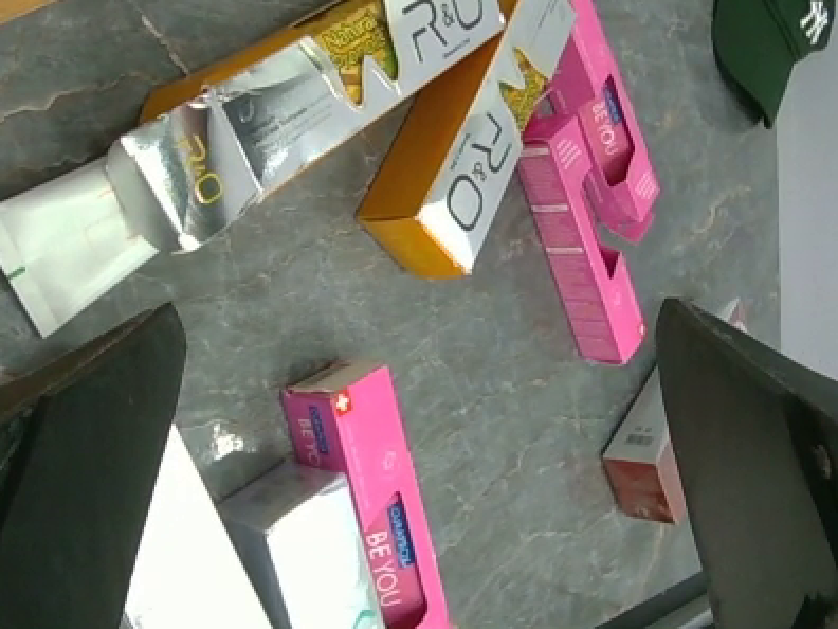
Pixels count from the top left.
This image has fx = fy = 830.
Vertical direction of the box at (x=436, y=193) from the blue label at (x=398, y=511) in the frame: up
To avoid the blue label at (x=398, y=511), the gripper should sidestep right.
